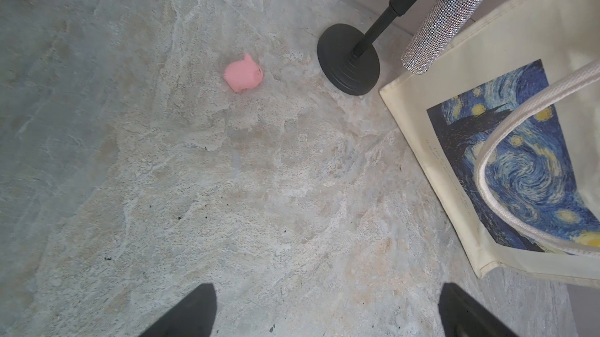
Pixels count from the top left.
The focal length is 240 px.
The remaining forward travel before the fingers are even with the black round stand @ 352,73 is 12.6 in.
Relative to where the jaws point in the wrist view, the pink toy @ 243,76 is 1.6 in up.
To reach the pink toy @ 243,76, the hand has to go left.
To line up with the black round stand @ 352,73, the gripper must shift right.
